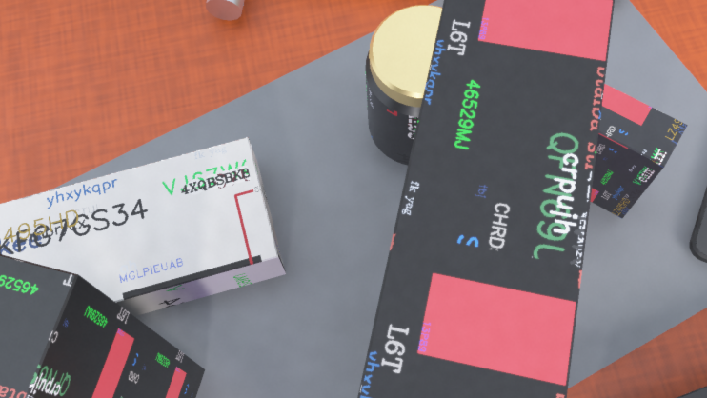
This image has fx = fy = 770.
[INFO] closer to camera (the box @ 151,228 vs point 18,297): point 18,297
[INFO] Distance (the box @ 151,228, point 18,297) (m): 0.20
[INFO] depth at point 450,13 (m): 0.25
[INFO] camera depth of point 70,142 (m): 0.55
